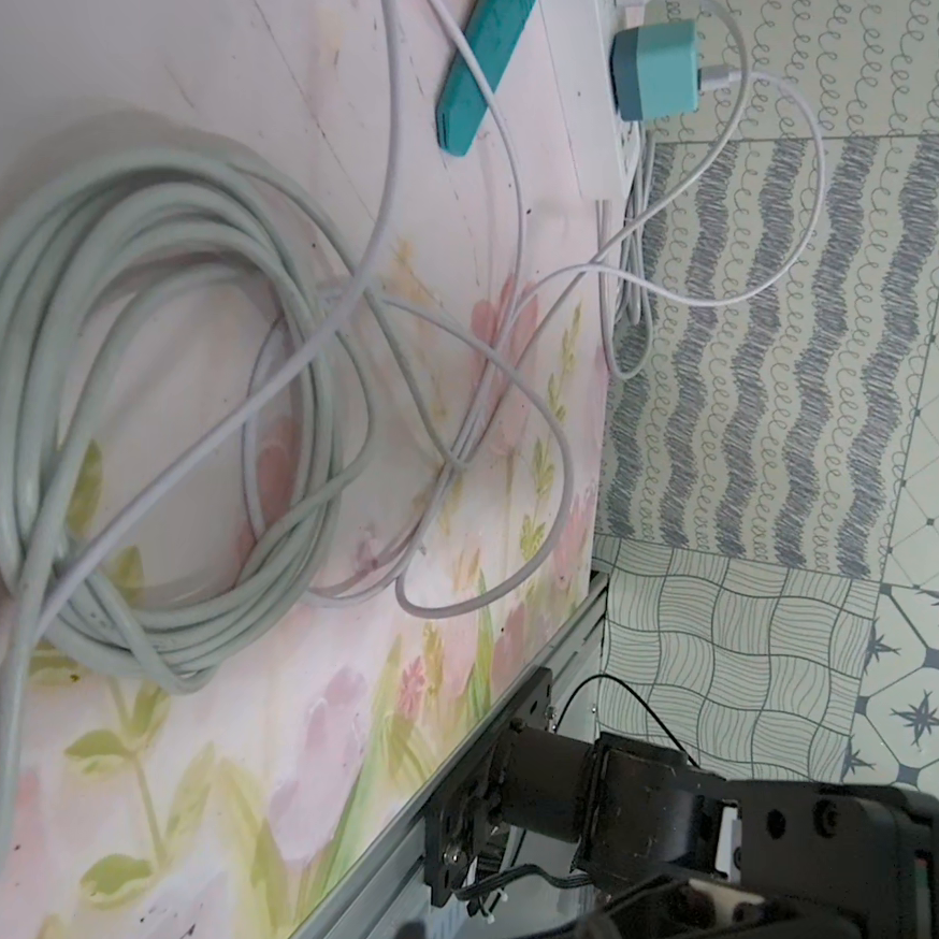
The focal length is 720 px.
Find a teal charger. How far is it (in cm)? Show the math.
Position in the image: (651, 49)
Edges: (613, 77), (698, 66)
Size in pixels = sqrt((698 - 613)^2 + (77 - 66)^2) = 86 px
Actual size: about 4.7 cm
Depth = focal length * actual size / size in pixels = 720 * 4.7 / 86 = 39.3 cm
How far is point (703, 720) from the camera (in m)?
0.764
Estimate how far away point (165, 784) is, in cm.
22.3
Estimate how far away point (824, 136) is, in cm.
59.6
